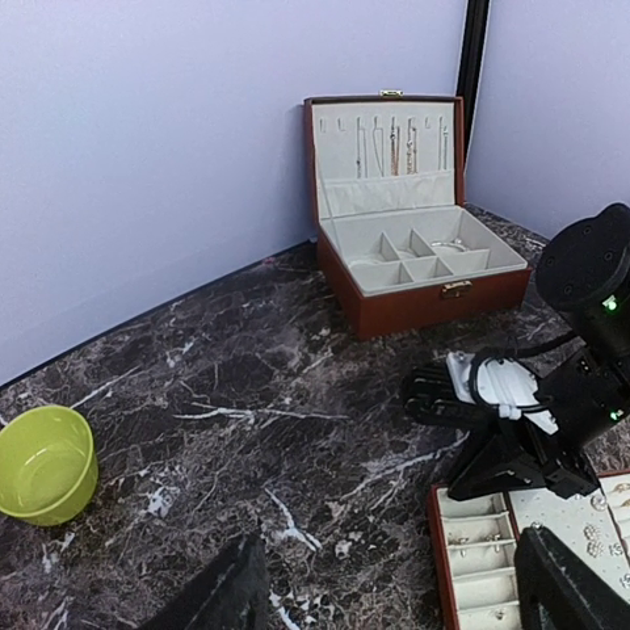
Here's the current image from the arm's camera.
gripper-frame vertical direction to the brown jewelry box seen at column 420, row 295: Down
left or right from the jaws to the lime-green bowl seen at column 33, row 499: Left
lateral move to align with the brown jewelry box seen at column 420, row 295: Right by 0.04 metres
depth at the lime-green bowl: 0.29 metres
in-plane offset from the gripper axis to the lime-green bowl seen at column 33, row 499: Left by 0.31 metres; down by 0.18 metres
